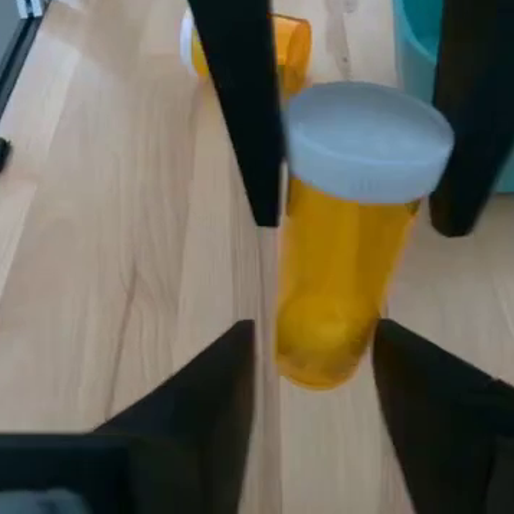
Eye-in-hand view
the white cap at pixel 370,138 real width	23 mm
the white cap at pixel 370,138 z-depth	66 mm
